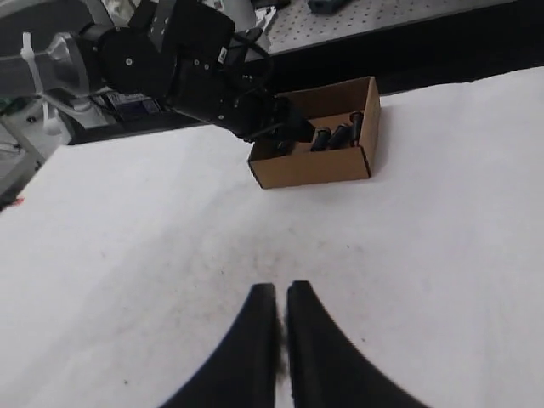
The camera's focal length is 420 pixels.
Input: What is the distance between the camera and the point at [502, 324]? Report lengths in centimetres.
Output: Around 33.9 centimetres.
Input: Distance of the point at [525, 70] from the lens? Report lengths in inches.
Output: Around 21.9 inches.
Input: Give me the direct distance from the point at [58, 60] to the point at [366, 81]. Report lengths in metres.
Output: Around 0.384 metres.
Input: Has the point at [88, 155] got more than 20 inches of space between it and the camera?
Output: Yes.
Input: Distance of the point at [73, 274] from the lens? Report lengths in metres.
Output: Around 0.601 metres.
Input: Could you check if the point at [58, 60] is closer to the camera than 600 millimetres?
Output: Yes.
